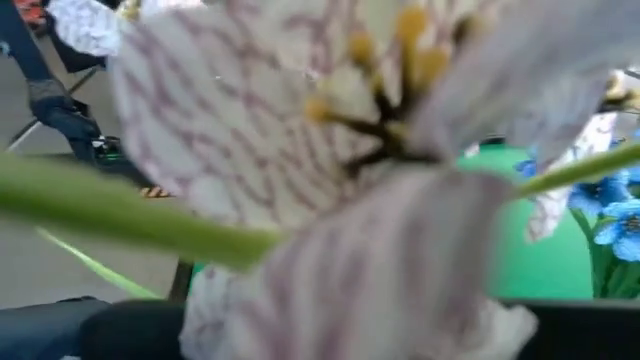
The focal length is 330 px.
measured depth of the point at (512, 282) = 460 mm.
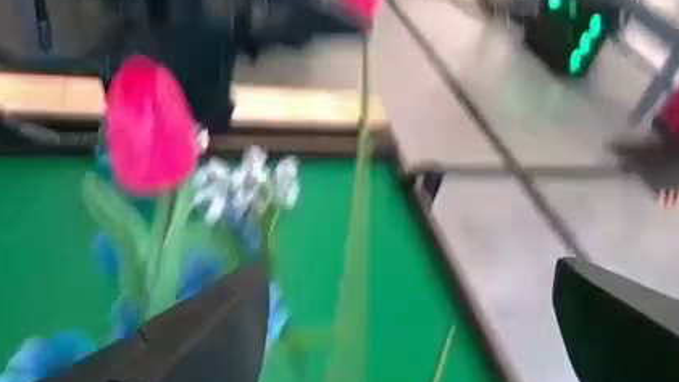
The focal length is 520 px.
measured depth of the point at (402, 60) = 3015 mm.
